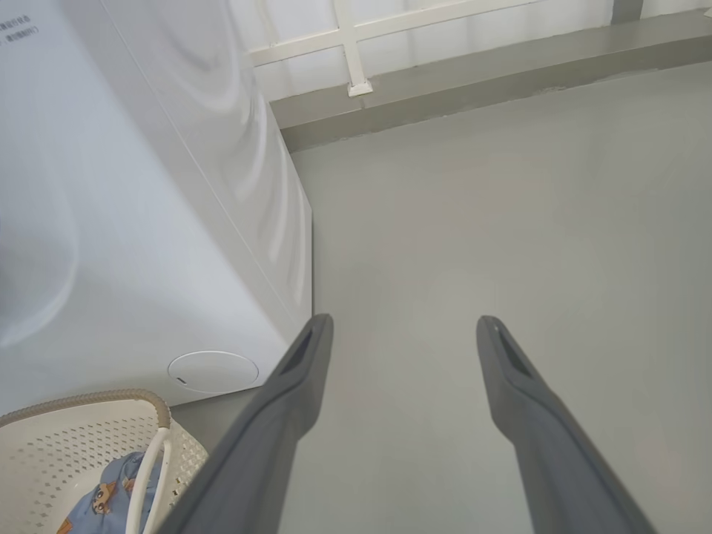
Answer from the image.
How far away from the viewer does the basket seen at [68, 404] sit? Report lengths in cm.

About 45.3 cm from the camera.

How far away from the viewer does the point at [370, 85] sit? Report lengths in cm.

About 112.7 cm from the camera.

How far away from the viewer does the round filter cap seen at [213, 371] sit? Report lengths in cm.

About 49.0 cm from the camera.

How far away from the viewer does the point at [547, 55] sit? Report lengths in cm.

About 103.4 cm from the camera.

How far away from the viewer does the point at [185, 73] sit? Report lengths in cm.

About 37.8 cm from the camera.

